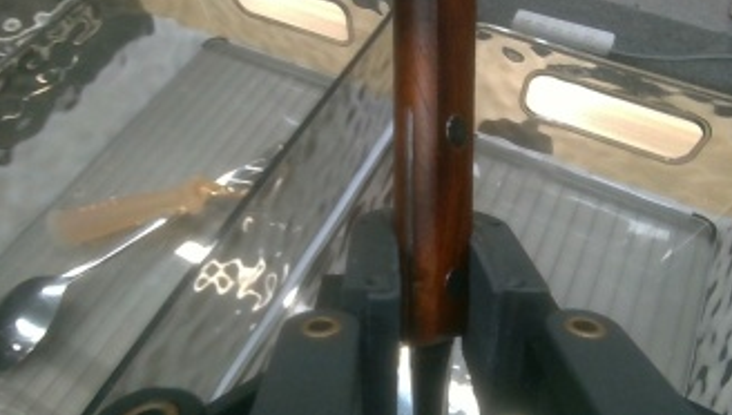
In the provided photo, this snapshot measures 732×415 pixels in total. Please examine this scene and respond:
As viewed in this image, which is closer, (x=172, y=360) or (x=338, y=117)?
(x=172, y=360)

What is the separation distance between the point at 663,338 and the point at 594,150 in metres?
0.10

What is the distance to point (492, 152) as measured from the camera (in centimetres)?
27.8

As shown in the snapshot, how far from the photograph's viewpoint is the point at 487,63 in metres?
0.24

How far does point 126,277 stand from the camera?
0.25 m

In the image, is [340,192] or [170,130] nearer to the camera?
[340,192]

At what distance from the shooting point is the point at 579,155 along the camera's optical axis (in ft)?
0.85

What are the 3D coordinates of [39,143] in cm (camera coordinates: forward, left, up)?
(26.5, 17.4, 3.4)

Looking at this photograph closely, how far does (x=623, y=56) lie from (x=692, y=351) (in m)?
1.22

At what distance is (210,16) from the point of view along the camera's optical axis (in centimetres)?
33.0

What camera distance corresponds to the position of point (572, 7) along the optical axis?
1.32 m

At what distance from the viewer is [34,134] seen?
262 mm

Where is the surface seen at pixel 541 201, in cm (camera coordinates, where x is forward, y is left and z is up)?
(25.9, -9.5, 0.3)

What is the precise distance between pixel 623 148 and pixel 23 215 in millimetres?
320

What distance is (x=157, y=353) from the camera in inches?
6.62

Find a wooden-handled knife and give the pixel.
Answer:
(431, 117)

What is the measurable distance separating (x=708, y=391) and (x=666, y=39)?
4.412ft

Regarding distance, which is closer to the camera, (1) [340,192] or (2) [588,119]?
(2) [588,119]
